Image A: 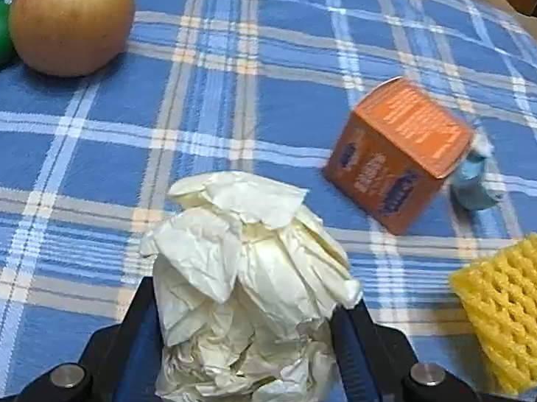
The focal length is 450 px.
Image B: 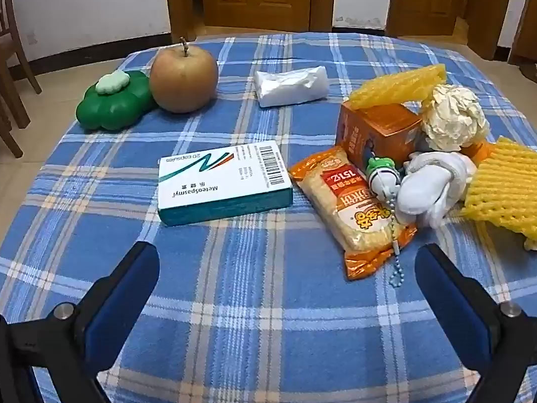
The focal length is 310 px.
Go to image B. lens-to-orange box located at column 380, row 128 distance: 20.5 centimetres
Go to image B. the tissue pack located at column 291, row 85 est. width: 3.3 centimetres
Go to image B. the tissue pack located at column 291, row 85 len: 7.3 centimetres
